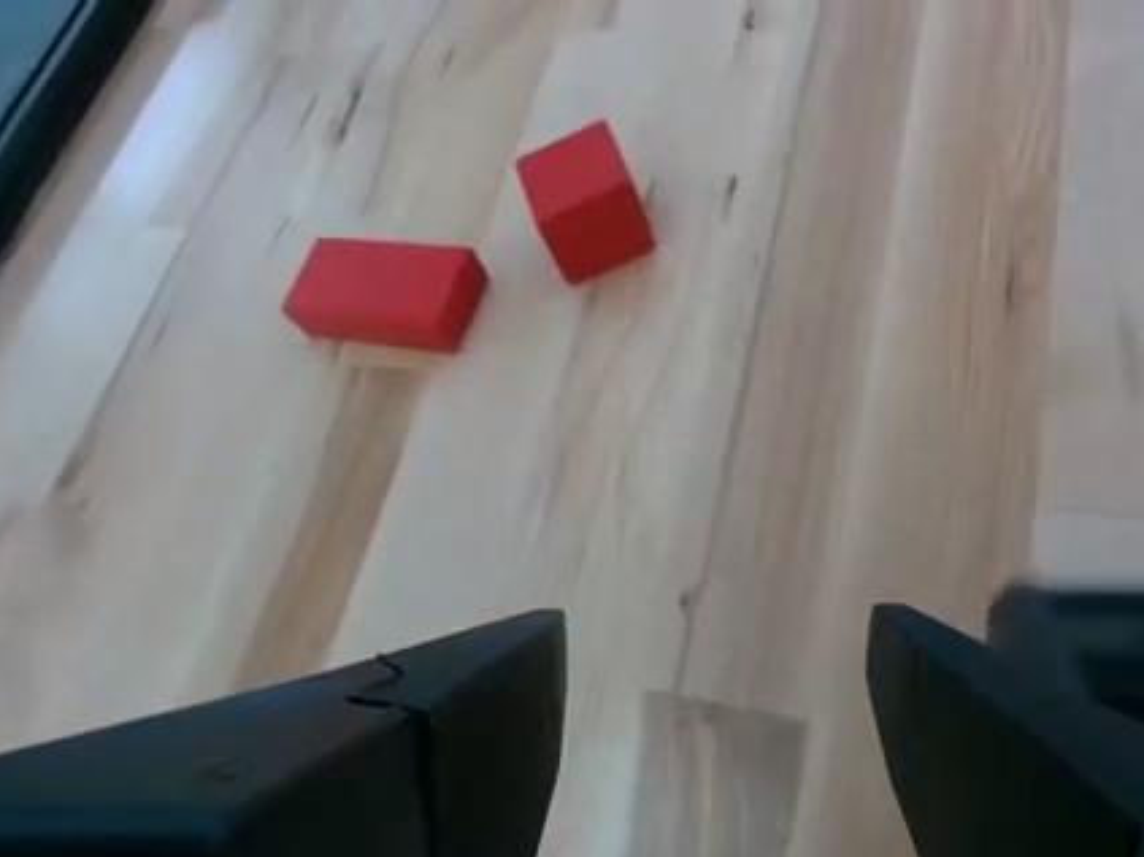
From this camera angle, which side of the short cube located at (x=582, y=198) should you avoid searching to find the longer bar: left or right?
right
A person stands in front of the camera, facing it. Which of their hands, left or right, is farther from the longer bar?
left
